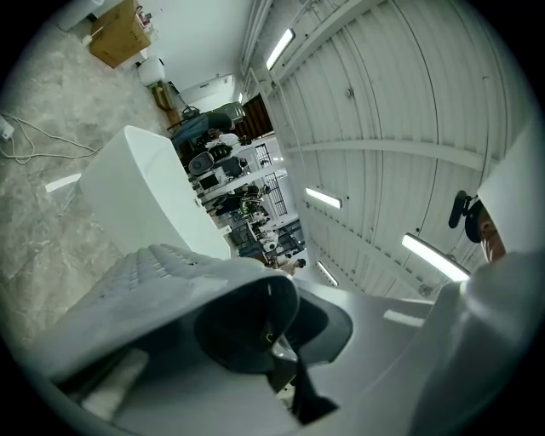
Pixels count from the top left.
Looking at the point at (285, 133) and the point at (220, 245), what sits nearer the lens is the point at (220, 245).
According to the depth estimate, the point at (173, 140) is 2.08 m from the camera.
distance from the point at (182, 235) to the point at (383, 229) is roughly 2.70 m
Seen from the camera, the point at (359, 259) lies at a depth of 2.65 m.
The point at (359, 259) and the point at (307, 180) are 2.44 m apart.
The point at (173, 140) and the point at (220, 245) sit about 2.52 m from each other.
